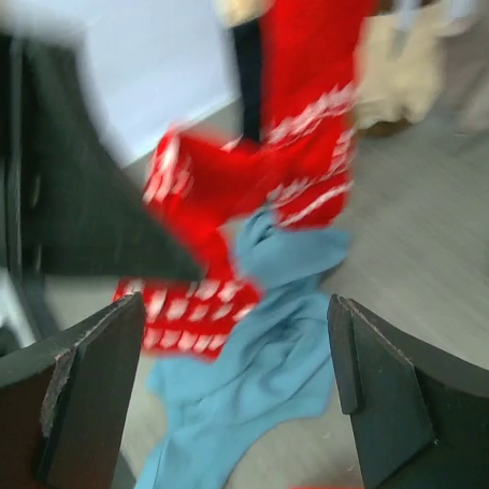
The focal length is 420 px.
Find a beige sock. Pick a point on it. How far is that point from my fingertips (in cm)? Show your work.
Where the fingertips would meet: at (236, 308), depth ~ 14.9 cm
Beige sock: at (418, 83), depth ~ 53.3 cm
Ahead = object depth - fingertip depth = 53.3 - 14.9 = 38.4 cm
Right of the fingertips ~ 22.5 cm
Down from the fingertips ~ -24.0 cm
Total distance = sqrt(ahead**2 + right**2 + down**2) = sqrt(38.4**2 + 22.5**2 + (-24.0)**2) = 50.6 cm
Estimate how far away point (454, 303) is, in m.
0.45
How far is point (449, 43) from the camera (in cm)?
48.5
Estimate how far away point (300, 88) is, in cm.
25.9
